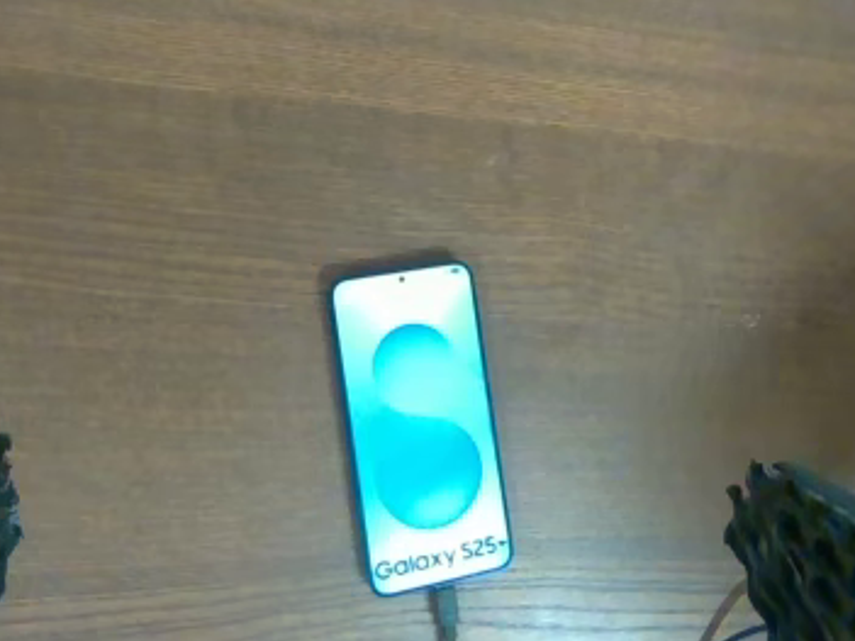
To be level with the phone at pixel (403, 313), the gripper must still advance 27 centimetres.
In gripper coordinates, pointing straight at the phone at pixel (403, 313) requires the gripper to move down.
